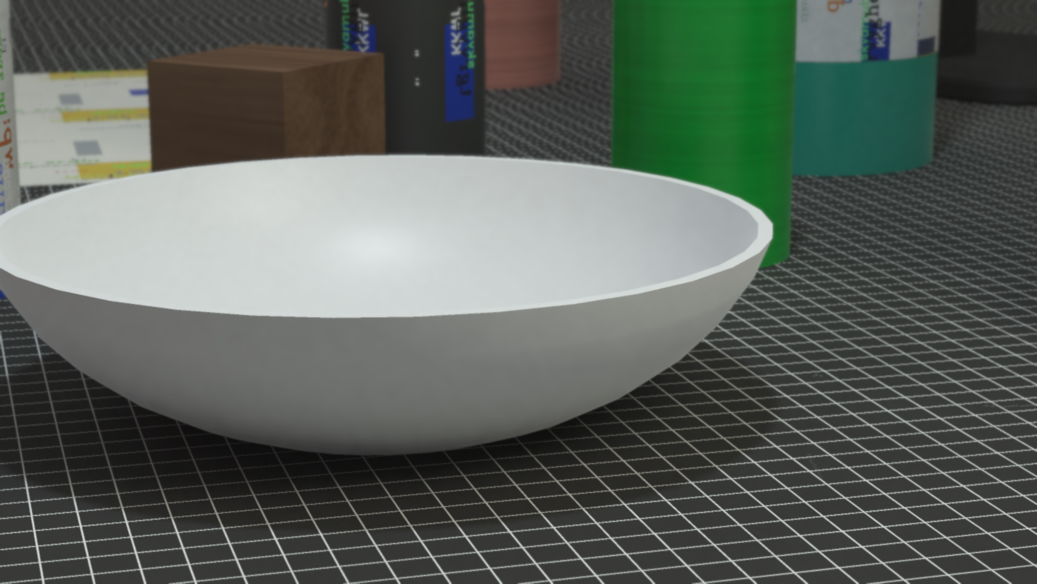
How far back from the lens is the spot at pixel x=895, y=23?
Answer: 0.714 m
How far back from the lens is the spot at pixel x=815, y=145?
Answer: 0.719 m
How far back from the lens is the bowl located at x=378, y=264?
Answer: 0.511 m
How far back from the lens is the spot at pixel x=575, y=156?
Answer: 0.760 m
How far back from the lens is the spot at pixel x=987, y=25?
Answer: 1.191 m
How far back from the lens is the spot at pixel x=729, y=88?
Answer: 0.564 m
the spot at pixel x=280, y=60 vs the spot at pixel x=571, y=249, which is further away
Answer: the spot at pixel x=280, y=60
